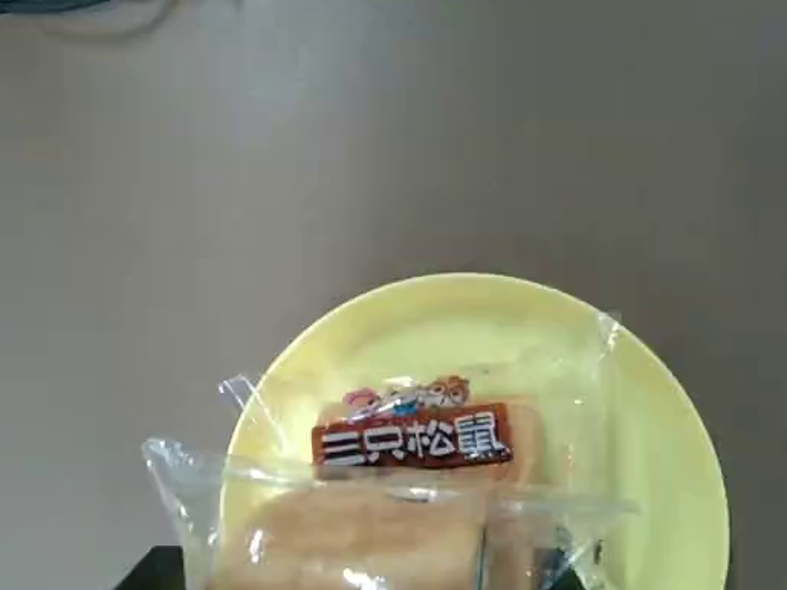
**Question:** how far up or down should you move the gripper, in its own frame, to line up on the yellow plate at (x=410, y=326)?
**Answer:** Up: 55 mm.

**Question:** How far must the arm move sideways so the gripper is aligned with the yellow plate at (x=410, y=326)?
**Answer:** Right: 13 mm.

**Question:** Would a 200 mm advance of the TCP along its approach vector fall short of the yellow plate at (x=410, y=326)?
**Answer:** No.

